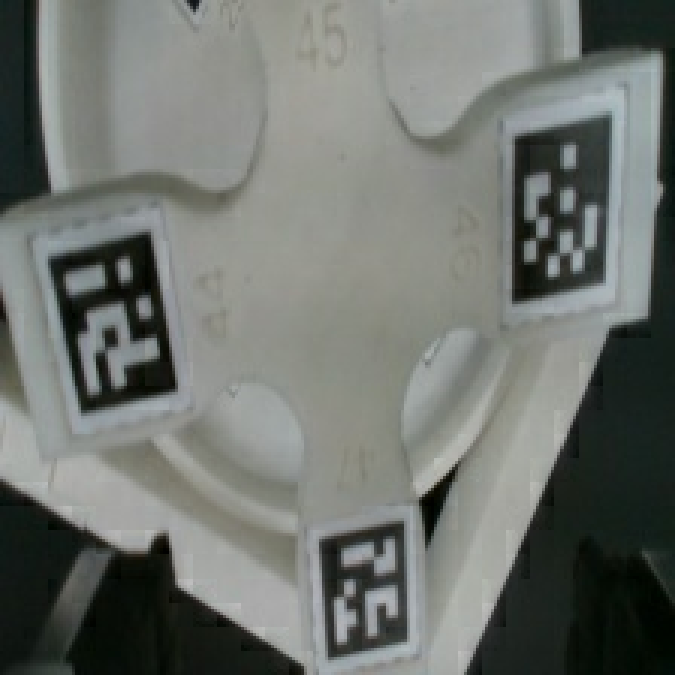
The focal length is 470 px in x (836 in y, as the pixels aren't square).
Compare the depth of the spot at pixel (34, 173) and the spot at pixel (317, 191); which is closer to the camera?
spot at pixel (317, 191)
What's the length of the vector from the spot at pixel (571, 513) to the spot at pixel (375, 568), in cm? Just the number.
17.7
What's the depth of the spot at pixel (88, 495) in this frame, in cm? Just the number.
19.6
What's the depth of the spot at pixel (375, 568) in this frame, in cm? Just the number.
11.1
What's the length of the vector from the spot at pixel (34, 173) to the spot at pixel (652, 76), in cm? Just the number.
20.8
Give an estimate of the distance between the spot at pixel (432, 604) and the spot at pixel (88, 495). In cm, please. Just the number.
15.5
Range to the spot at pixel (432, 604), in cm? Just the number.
23.0
